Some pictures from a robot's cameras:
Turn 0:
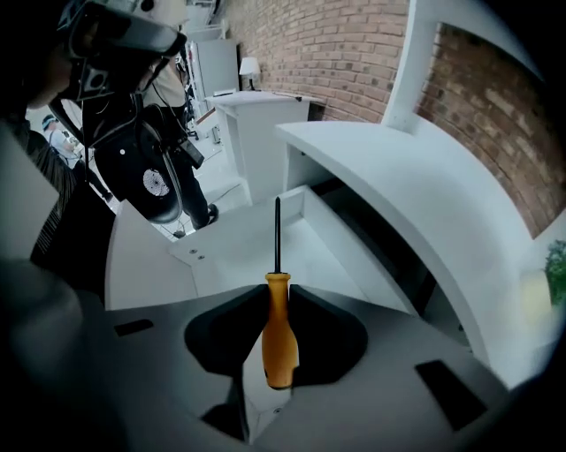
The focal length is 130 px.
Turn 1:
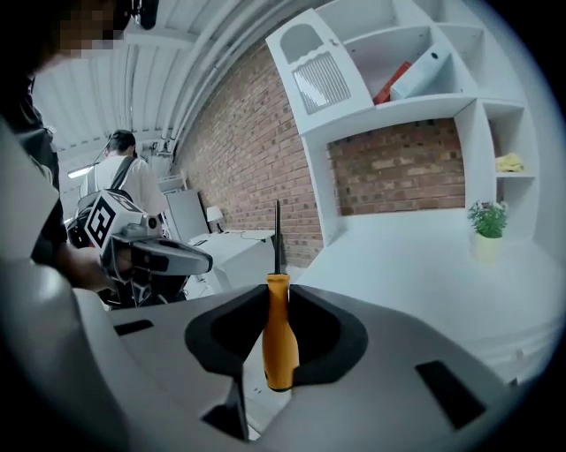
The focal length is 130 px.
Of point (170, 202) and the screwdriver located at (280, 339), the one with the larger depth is point (170, 202).
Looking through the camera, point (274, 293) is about 10.5 cm away.
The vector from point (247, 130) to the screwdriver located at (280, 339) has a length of 135.8 cm.
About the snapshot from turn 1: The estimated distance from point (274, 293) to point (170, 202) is 231.0 cm.
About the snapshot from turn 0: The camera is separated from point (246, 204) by 112.3 cm.
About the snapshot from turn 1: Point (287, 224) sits 111.3 cm from the camera.
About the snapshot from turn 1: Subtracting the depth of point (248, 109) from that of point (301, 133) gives -48.6 cm.
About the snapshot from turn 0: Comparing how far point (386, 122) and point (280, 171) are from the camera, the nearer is point (386, 122).
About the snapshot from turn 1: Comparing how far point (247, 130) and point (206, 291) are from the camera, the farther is point (206, 291).
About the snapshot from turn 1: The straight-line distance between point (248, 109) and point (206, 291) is 223.4 cm.
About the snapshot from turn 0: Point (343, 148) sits 14.9 cm from the camera.
